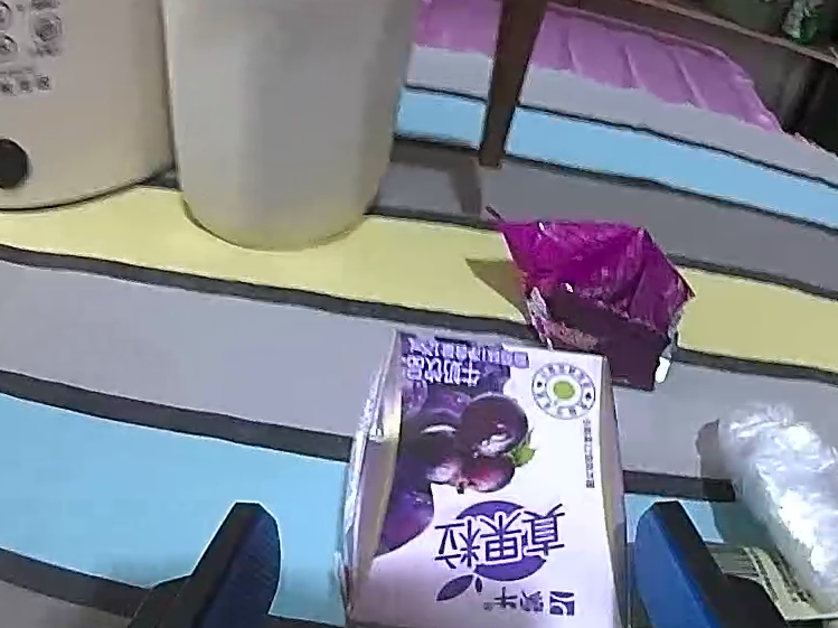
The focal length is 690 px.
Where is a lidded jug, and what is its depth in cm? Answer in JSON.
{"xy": [292, 21], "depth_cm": 16.2}
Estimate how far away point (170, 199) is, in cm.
22.9
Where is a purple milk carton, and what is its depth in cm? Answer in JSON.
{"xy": [488, 514], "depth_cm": 12.6}
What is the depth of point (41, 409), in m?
0.16
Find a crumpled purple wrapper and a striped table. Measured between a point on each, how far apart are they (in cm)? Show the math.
Crumpled purple wrapper: at (600, 279), depth ≈ 18.5 cm
Striped table: at (24, 424), depth ≈ 15.5 cm
Gap across the image ≈ 15.9 cm
Depth gap = 18.5 - 15.5 = 3.0 cm
Distance = √(gap across the image² + depth gap²) = √(15.9² + 3.0²) = 16.2 cm
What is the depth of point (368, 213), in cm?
24.3
